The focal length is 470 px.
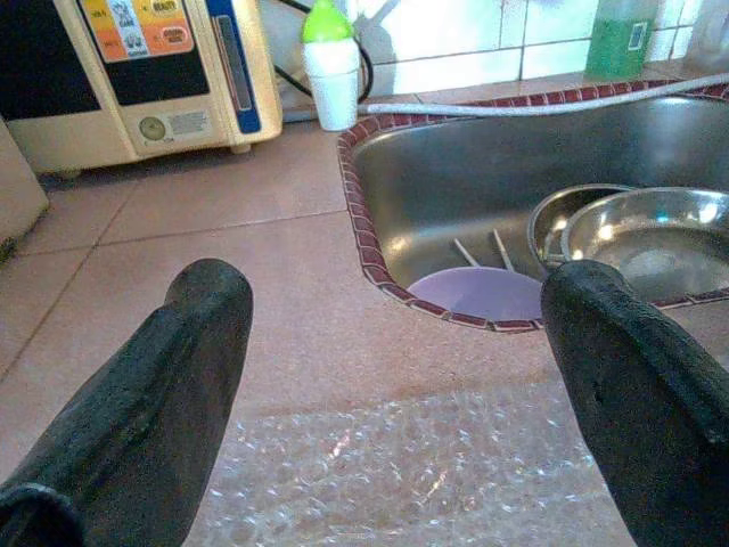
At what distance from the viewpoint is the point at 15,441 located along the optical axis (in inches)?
7.50

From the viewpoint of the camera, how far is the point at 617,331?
0.247 feet

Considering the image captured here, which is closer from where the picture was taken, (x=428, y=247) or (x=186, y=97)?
(x=186, y=97)

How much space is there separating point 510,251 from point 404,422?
14.46 inches

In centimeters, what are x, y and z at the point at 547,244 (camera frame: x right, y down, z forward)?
(16.4, -2.7, 41.7)

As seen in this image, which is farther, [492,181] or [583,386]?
[492,181]

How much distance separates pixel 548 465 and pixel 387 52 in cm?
48.1

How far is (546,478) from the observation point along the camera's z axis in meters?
0.155

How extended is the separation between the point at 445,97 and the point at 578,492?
46.1cm

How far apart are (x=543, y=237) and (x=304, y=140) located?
0.244m

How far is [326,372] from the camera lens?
20.3 centimetres

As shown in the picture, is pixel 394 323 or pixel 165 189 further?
pixel 165 189

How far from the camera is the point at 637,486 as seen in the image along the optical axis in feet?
0.229

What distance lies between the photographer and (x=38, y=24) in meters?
0.319

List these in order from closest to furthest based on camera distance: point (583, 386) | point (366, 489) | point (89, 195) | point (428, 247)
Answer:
point (583, 386), point (366, 489), point (89, 195), point (428, 247)

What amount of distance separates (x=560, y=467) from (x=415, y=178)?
0.380m

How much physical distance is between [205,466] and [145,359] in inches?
0.88

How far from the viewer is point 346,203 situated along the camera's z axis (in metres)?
0.338

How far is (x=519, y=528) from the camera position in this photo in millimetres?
143

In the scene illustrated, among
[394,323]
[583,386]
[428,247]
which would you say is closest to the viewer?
[583,386]

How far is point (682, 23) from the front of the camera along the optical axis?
54.4 cm

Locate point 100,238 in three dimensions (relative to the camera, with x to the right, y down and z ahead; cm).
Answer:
(-19.0, -2.5, 32.3)

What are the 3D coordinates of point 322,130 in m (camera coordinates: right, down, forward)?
(-0.045, -0.146, 0.463)
